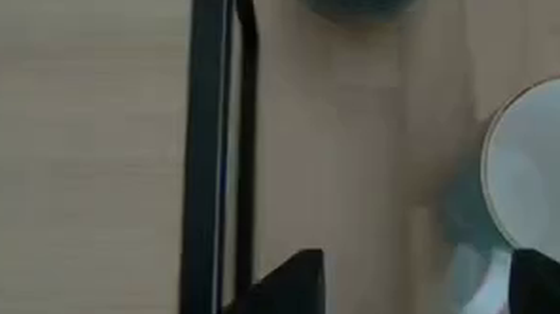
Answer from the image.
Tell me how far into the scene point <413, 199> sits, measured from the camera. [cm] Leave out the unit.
37.8
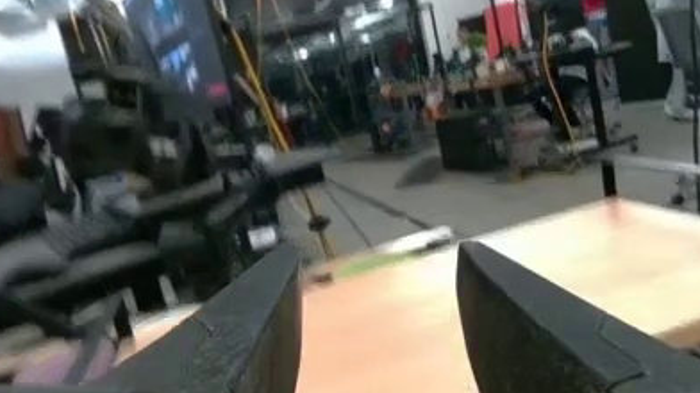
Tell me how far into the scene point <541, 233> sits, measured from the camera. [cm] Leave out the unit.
45.8
